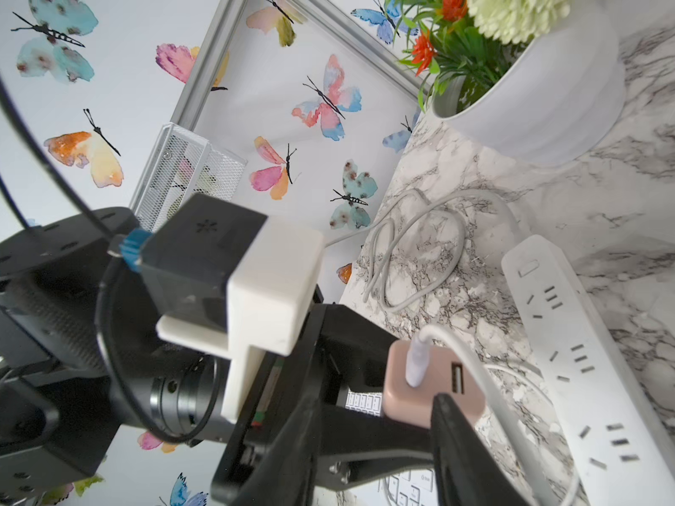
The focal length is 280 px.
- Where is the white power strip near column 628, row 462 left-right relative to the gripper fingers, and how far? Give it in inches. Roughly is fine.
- It comes to 5 inches right.
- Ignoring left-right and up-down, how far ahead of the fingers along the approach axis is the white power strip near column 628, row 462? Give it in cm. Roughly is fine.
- 2 centimetres along the approach axis.
